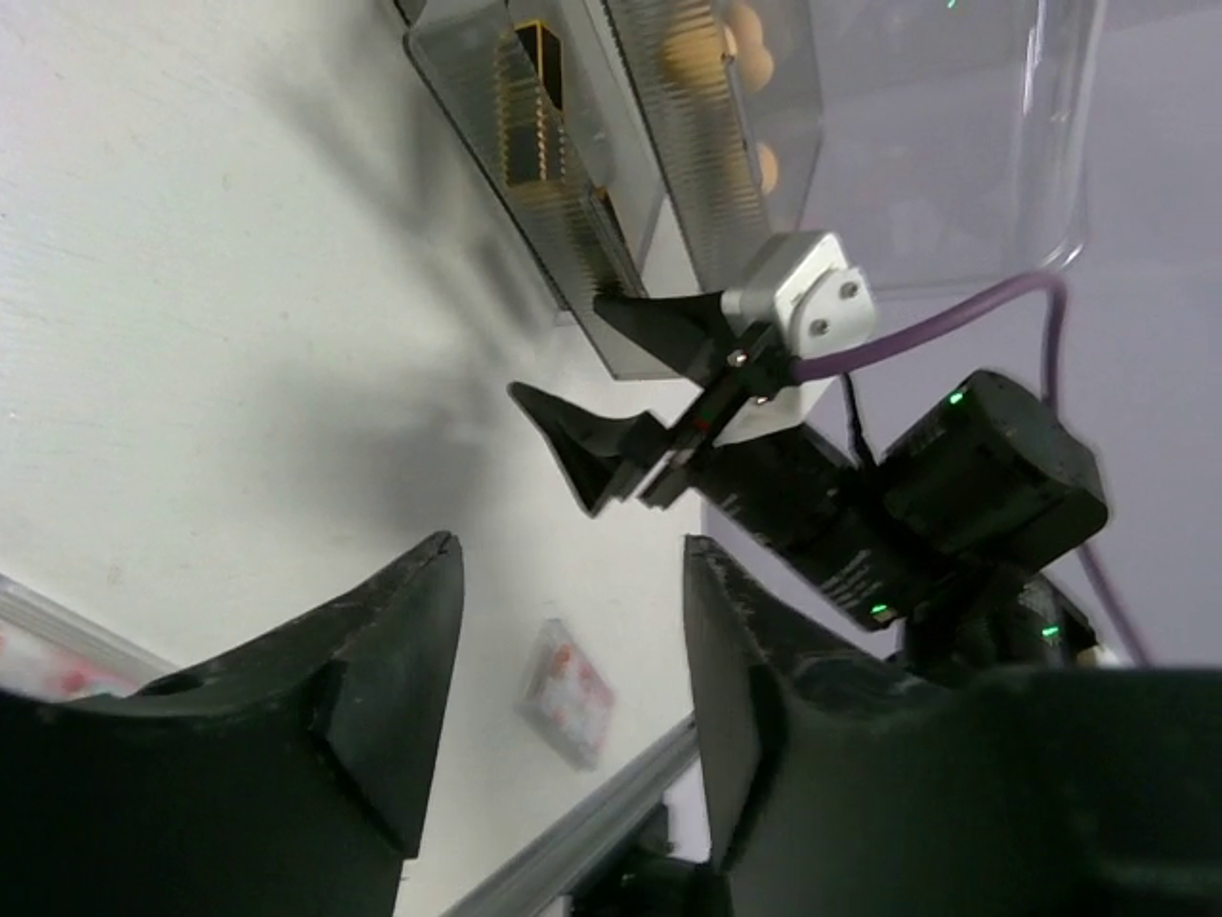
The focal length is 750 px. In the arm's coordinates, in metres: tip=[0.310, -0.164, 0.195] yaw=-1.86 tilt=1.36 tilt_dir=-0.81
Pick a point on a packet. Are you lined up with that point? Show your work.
Packet: at (568, 694)
Going straight down, the gripper lands at: (27, 550)
Error right in the image ≈ 0.358 m
Error up in the image ≈ -0.098 m
Image right, in the arm's axes = (cos(yaw), sin(yaw)) = (cos(-1.86), sin(-1.86)) = (-0.285, -0.958)
Image up, in the arm's axes = (-sin(yaw), cos(yaw)) = (0.958, -0.285)
Move = error right · image right + error up · image up = 0.358 · (-0.285, -0.958) + (-0.098) · (0.958, -0.285) = (-0.196, -0.315) m
New position = tip + move = (0.310, -0.164) + (-0.196, -0.315) = (0.114, -0.479) m
Distance to move = √((-0.196)² + (-0.315)²) = 0.371 m
Lined up (within 0.02 m)? 0.371 ≥ 0.02, so no
